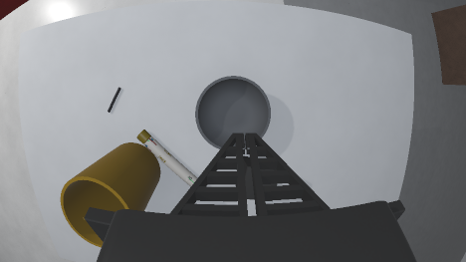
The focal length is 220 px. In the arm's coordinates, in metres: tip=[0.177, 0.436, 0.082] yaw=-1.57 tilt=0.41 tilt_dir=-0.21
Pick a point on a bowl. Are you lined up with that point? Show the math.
Bowl: at (232, 110)
Going straight down, the gripper lands at: (225, 113)
Offset right in the image ≈ 0.008 m
Offset up in the image ≈ 0.003 m
Image right, in the arm's axes = (cos(yaw), sin(yaw)) = (cos(-1.57), sin(-1.57)) = (0.001, -1.000)
Image up, in the arm's axes = (-sin(yaw), cos(yaw)) = (1.000, 0.001)
Move = offset right × image right + offset up × image up = 0.008 × (0.001, -1.000) + 0.003 × (1.000, 0.001) = (0.003, -0.008) m
Target = tip + move = (0.177, 0.436) + (0.003, -0.008) = (0.180, 0.428) m
Distance to move = √(0.003² + (-0.008)²) = 0.009 m
Lined up (within 0.02 m)? 0.009 < 0.02, so yes
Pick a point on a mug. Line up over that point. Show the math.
Mug: at (116, 174)
Going straight down, the gripper lands at: (225, 113)
Offset right in the image ≈ -0.099 m
Offset up in the image ≈ -0.041 m
Image right, in the arm's axes = (cos(yaw), sin(yaw)) = (cos(-1.57), sin(-1.57)) = (0.001, -1.000)
Image up, in the arm's axes = (-sin(yaw), cos(yaw)) = (1.000, 0.001)
Move = offset right × image right + offset up × image up = -0.099 × (0.001, -1.000) + (-0.041) × (1.000, 0.001) = (-0.041, 0.099) m
Target = tip + move = (0.177, 0.436) + (-0.041, 0.099) = (0.136, 0.535) m
Distance to move = √((-0.041)² + 0.099²) = 0.107 m
Lined up to begin with (within 0.02 m)? 0.107 ≥ 0.02, so no
